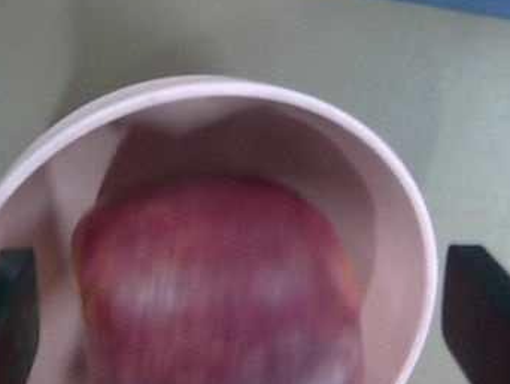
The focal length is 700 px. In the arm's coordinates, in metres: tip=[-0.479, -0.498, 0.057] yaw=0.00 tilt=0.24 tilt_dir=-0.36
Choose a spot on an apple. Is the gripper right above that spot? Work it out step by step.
Apple: at (216, 286)
Where the gripper would land: (238, 270)
Error right in the image ≈ -0.005 m
Error up in the image ≈ -0.002 m
Image right, in the arm's axes = (cos(yaw), sin(yaw)) = (cos(0.00), sin(0.00)) = (1.000, 0.000)
Image up, in the arm's axes = (-sin(yaw), cos(yaw)) = (0.000, 1.000)
Move = error right × image right + error up × image up = -0.005 × (1.000, 0.000) + (-0.002) × (0.000, 1.000) = (-0.005, -0.002) m
Target = tip + move = (-0.479, -0.498) + (-0.005, -0.002) = (-0.484, -0.500) m
Distance to move = √((-0.005)² + (-0.002)²) = 0.005 m
Lined up (within 0.02 m)? 0.005 < 0.02, so yes
